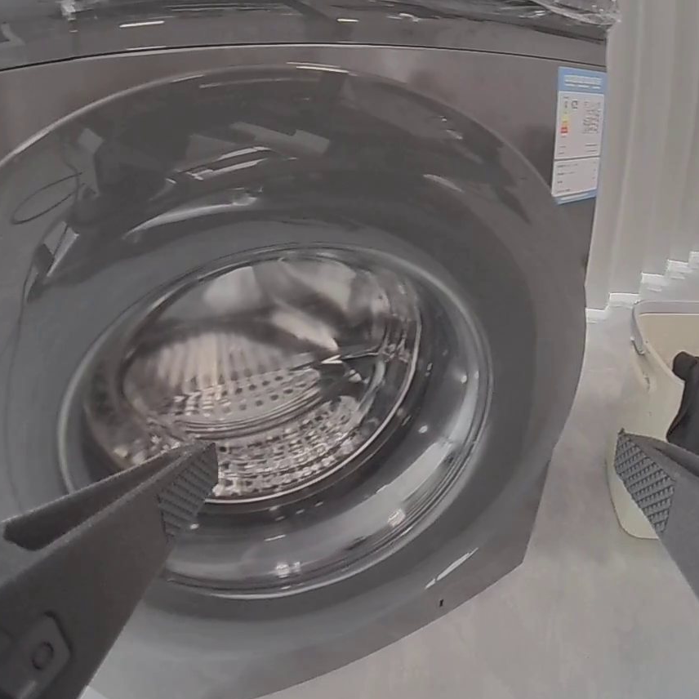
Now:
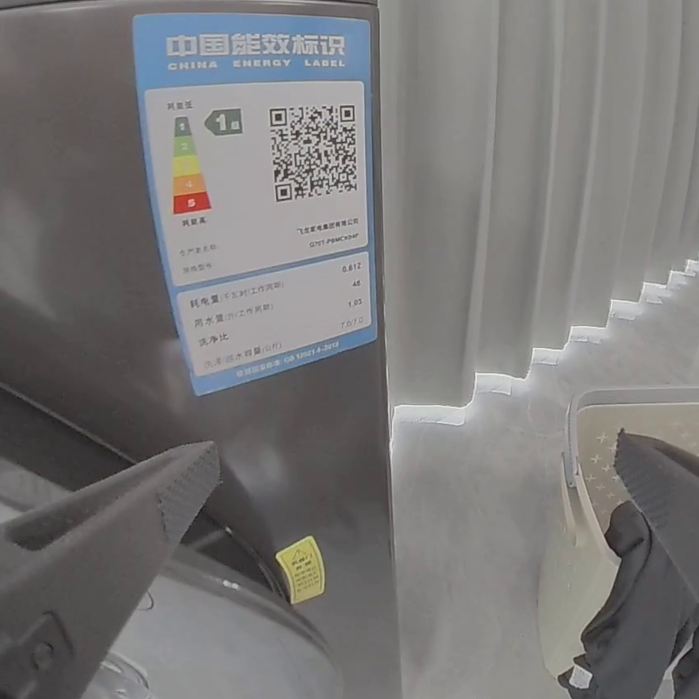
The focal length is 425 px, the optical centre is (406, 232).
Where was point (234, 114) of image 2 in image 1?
[576, 102]
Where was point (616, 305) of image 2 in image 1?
[647, 277]
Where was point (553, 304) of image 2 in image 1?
[599, 269]
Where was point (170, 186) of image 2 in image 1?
[561, 123]
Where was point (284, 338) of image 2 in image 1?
[575, 187]
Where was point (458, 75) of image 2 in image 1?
hidden
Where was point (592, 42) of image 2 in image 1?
[630, 55]
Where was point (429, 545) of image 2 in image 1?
hidden
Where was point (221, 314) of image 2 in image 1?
[564, 172]
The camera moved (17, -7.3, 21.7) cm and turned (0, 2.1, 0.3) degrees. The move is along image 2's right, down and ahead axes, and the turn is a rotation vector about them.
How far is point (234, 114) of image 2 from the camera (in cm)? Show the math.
In image 1: (576, 102)
Lens distortion: too large to triangulate
Depth ≈ 10.6 cm
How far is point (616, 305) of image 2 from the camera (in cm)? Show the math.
In image 1: (647, 277)
Lens distortion: too large to triangulate
Depth ≈ 139.3 cm
